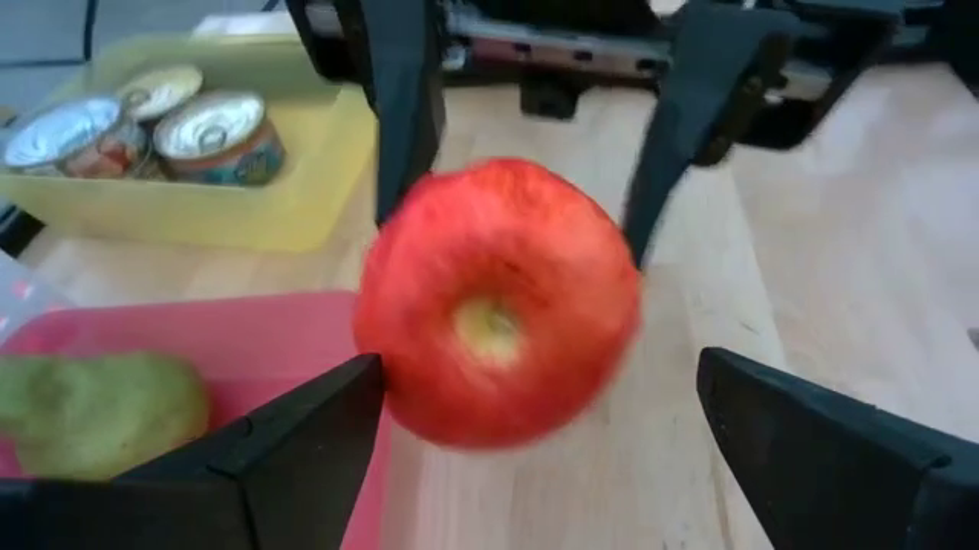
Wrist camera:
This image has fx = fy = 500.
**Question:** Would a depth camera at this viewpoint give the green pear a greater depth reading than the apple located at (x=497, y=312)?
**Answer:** yes

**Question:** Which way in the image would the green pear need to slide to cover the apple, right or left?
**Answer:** right

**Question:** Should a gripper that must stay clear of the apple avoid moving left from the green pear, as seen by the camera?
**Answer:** no

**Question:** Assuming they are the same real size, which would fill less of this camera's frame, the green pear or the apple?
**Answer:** the green pear

